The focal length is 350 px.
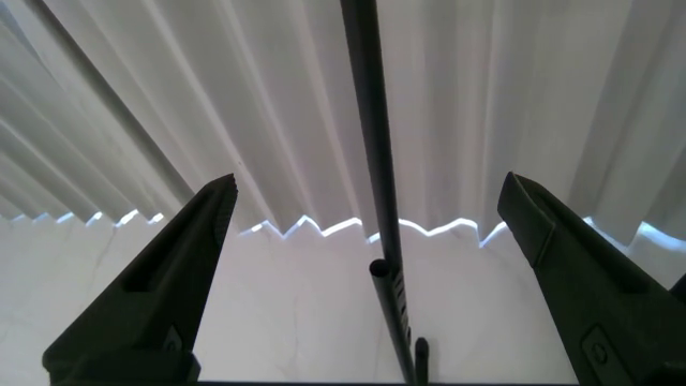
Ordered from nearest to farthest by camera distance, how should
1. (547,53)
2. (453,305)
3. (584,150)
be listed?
1. (547,53)
2. (584,150)
3. (453,305)

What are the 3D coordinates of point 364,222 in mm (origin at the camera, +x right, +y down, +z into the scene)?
(96, 103, 1302)

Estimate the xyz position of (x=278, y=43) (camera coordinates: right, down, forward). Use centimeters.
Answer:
(-15.6, -38.7, 88.3)

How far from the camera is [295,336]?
3.744 ft

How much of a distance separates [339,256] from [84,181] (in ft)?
3.966

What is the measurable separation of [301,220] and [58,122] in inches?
39.04

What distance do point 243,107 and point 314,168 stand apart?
302 mm

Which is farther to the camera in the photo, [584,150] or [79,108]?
[79,108]

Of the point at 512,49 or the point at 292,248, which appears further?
the point at 292,248

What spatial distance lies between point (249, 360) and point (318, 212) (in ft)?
1.843

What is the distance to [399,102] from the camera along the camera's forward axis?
0.958 metres

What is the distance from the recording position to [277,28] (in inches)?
33.69

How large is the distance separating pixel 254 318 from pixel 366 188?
1.965 ft

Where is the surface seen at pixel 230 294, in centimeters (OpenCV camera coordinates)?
(-40.5, 37.2, 129.9)

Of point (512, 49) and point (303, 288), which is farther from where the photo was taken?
point (303, 288)

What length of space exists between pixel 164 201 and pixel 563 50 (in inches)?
58.61

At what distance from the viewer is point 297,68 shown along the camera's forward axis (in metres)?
0.929

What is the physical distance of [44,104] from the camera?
124.7 centimetres

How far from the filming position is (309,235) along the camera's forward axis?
4.593ft

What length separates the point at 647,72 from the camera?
77.0 centimetres

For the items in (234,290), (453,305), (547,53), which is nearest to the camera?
(547,53)

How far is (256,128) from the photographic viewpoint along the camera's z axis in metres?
1.116

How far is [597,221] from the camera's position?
112.2cm
